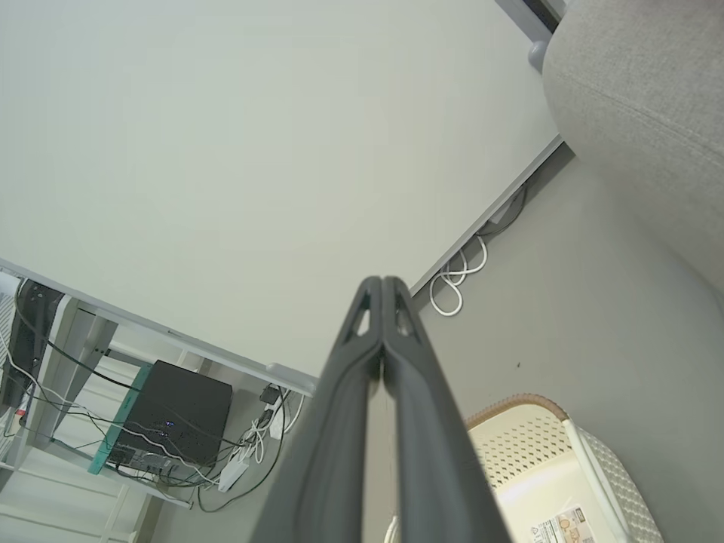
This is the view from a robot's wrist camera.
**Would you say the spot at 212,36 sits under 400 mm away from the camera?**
No.

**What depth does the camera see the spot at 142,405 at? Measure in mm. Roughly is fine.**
About 1853 mm.

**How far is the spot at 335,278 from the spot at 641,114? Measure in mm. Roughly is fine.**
About 694 mm.

